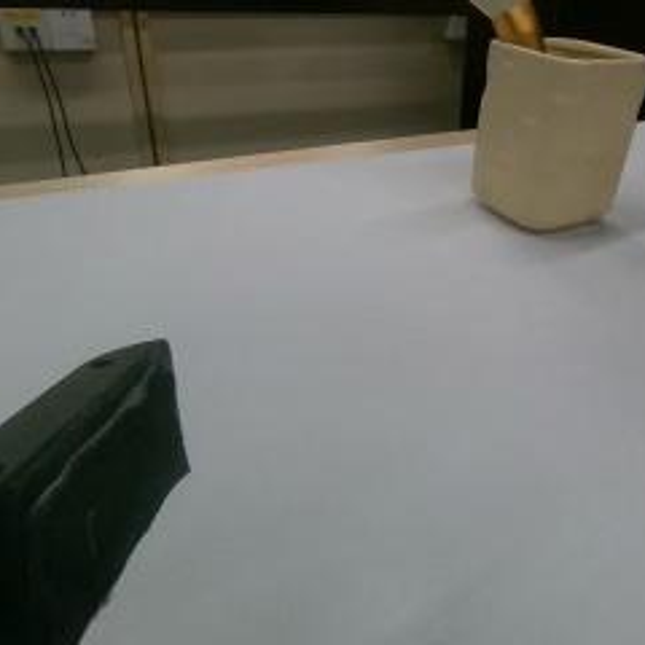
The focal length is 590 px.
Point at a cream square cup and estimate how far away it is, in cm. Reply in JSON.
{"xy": [563, 98], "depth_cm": 33.7}
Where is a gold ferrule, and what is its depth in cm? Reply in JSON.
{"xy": [514, 25], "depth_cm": 35.8}
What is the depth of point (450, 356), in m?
0.269
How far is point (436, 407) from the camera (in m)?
0.239
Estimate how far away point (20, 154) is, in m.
1.274
